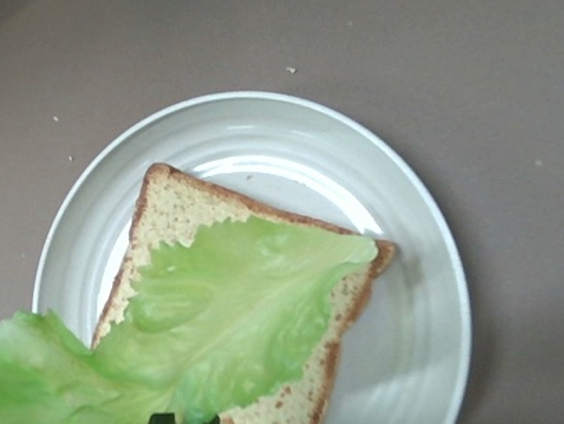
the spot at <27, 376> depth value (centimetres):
14.6
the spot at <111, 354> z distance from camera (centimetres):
15.2
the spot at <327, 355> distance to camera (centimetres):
21.8
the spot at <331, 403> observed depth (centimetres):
22.7
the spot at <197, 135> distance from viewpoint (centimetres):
25.1
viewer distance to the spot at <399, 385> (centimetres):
21.8
